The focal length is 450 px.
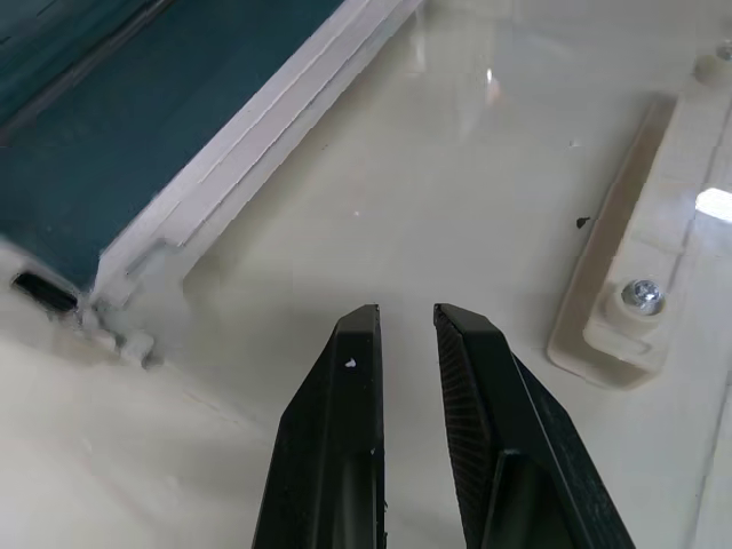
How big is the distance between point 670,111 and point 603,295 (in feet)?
0.294

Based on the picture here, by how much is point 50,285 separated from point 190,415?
55 mm

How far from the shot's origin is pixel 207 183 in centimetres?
14.3

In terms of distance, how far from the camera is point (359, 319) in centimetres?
8.7

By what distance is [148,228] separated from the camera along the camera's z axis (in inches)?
5.16

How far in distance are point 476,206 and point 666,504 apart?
104 mm

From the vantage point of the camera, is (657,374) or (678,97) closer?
(657,374)

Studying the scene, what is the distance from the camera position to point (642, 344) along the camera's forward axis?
125 mm

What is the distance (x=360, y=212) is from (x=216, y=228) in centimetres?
5.2

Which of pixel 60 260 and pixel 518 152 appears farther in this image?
pixel 518 152

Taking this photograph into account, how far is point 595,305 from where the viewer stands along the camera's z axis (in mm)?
132

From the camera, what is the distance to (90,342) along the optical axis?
6.09 inches

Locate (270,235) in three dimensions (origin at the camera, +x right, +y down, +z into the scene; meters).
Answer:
(-0.036, -0.016, 0.169)

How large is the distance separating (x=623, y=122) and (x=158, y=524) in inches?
8.23

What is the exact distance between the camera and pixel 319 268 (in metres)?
0.159

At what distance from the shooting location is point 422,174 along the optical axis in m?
0.175

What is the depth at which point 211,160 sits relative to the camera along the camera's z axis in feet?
0.468

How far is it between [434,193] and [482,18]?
0.356 feet

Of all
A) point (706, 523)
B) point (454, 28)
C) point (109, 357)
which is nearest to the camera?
point (706, 523)

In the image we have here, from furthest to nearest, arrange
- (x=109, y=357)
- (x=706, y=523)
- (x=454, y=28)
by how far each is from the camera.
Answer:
(x=454, y=28) → (x=109, y=357) → (x=706, y=523)

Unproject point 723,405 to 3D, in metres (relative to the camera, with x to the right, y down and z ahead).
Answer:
(0.096, 0.034, 0.119)

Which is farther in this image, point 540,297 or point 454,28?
point 454,28

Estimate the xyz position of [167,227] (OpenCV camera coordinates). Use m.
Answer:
(-0.060, -0.015, 0.136)
